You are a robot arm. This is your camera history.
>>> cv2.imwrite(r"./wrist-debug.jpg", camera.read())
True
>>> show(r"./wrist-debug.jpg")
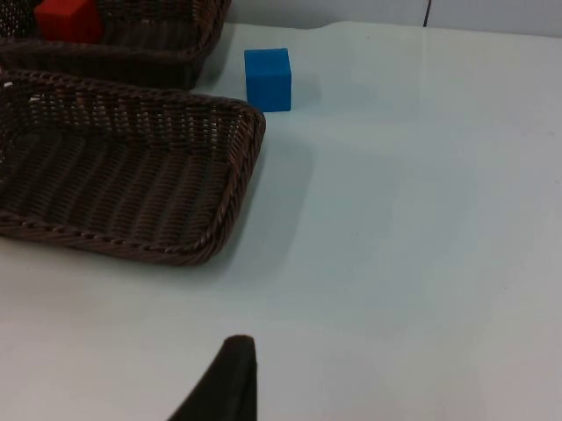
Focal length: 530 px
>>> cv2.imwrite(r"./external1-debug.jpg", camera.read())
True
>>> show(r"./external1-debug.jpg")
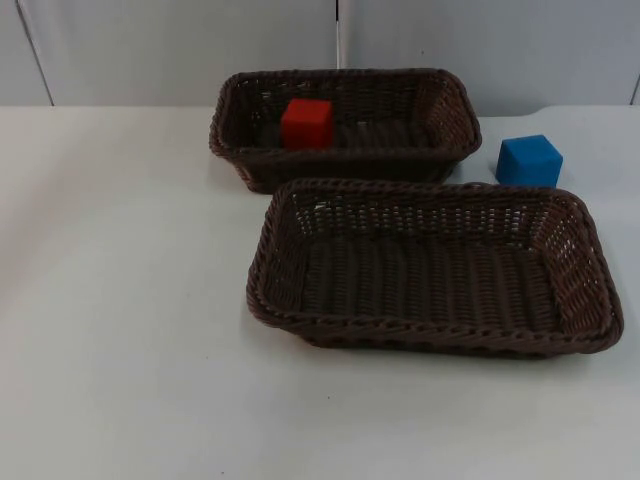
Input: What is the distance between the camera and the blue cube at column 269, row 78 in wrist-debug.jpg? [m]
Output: 0.571 m
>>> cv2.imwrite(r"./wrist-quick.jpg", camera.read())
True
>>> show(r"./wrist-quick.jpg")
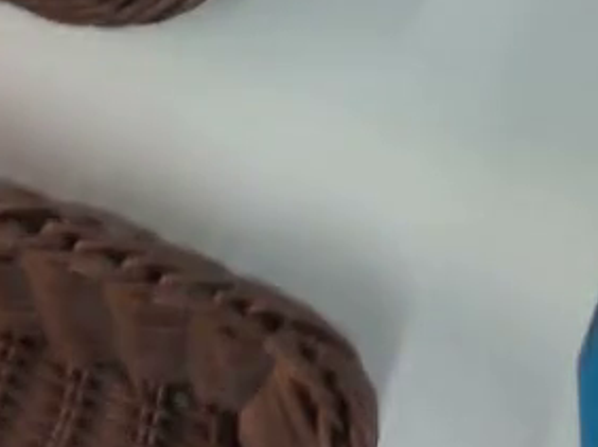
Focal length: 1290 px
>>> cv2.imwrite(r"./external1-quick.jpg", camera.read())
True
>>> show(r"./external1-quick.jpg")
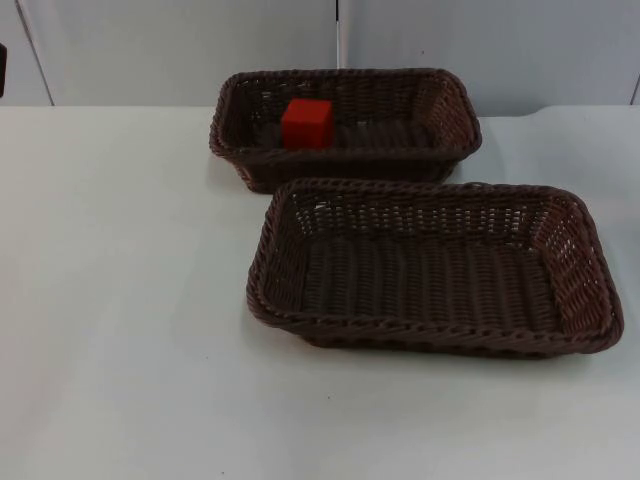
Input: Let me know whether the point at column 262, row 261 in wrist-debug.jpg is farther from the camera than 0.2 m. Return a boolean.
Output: true
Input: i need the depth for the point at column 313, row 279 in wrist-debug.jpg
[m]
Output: 0.458 m
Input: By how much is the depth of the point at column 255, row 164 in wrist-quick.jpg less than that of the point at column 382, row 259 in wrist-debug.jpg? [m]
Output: 0.071 m
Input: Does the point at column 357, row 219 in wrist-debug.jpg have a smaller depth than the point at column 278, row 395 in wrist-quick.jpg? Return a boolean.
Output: false
